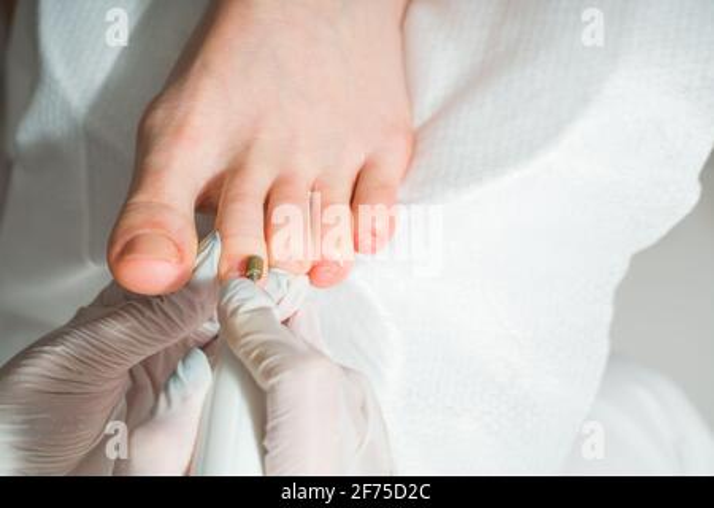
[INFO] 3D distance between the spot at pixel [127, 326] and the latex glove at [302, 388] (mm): 83
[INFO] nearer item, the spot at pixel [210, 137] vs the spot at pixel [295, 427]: spot at pixel [295, 427]
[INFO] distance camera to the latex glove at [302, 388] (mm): 417
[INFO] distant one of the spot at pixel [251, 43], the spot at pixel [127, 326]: spot at pixel [251, 43]
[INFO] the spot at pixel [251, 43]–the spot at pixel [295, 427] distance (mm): 188
